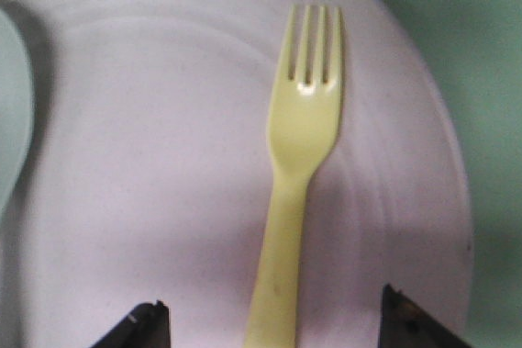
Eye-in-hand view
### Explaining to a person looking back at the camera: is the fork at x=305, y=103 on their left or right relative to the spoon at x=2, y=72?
left

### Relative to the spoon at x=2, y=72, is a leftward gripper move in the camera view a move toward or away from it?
toward

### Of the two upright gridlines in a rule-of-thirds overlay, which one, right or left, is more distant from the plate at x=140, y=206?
right

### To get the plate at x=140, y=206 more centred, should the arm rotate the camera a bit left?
yes

